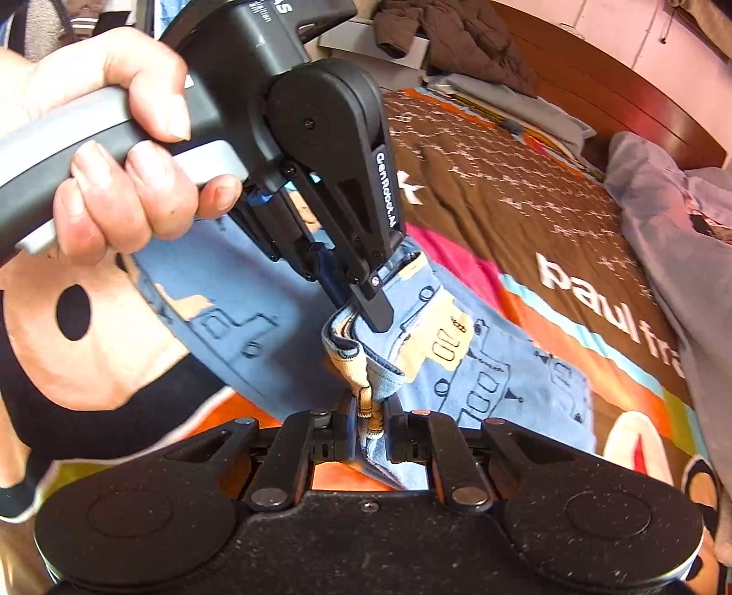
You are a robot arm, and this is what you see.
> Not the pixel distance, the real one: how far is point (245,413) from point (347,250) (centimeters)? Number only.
10.7
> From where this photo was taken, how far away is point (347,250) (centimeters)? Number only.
14.8
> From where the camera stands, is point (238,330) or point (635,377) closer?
point (238,330)
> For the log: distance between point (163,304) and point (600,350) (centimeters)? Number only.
41.2
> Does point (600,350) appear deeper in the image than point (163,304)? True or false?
true
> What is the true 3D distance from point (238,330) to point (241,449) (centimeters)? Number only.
14.3
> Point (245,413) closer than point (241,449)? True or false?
false
